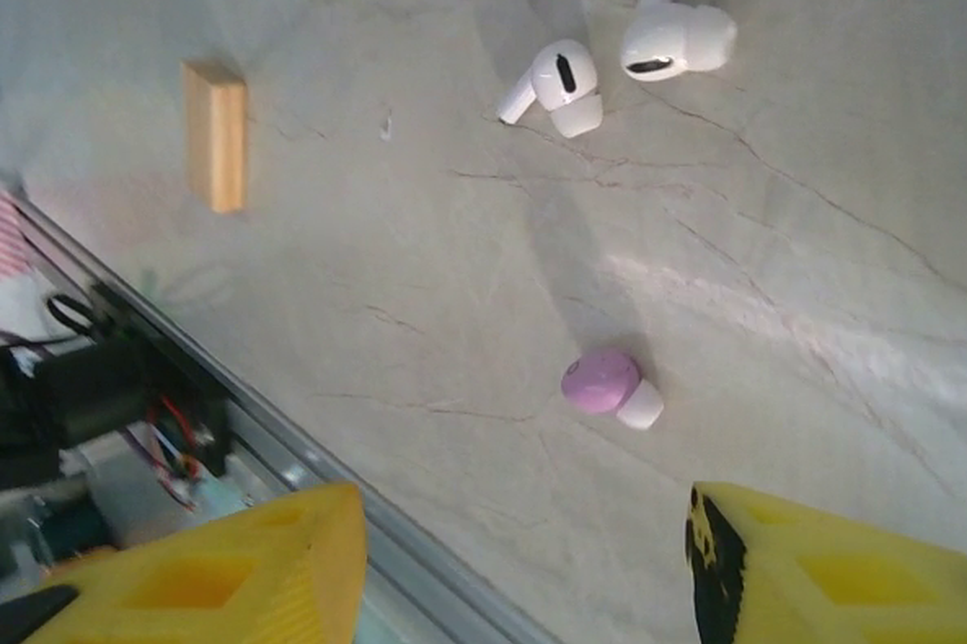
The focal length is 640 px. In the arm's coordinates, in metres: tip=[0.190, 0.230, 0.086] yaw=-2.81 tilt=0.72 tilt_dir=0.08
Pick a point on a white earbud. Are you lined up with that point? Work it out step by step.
White earbud: at (560, 80)
Spot straight below the gripper: (737, 349)
Gap right in the picture ≈ -0.041 m
Gap up in the picture ≈ 0.060 m
Picture right, in the arm's axes = (cos(yaw), sin(yaw)) = (cos(-2.81), sin(-2.81)) = (-0.946, -0.326)
Picture up, in the arm's axes = (-sin(yaw), cos(yaw)) = (0.326, -0.946)
Move = gap right × picture right + gap up × picture up = -0.041 × (-0.946, -0.326) + 0.060 × (0.326, -0.946) = (0.058, -0.043) m
Goal = tip + move = (0.190, 0.230) + (0.058, -0.043) = (0.248, 0.187) m
Length of the move = √(0.058² + (-0.043)²) = 0.072 m
Lined up (within 0.02 m)? 0.072 ≥ 0.02, so no
